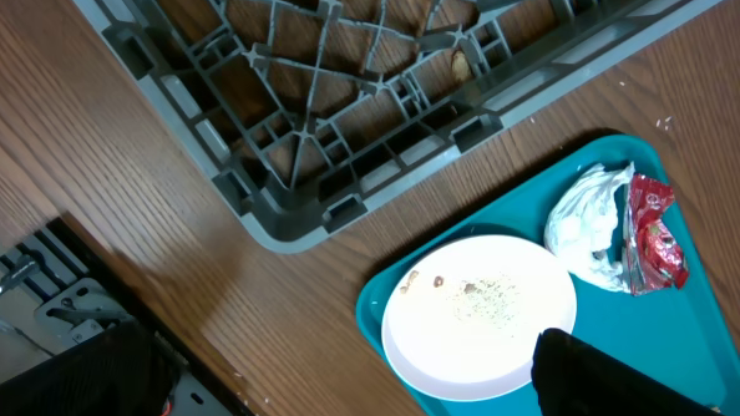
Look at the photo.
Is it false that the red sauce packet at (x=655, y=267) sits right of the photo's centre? no
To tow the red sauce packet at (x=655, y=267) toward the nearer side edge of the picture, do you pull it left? no
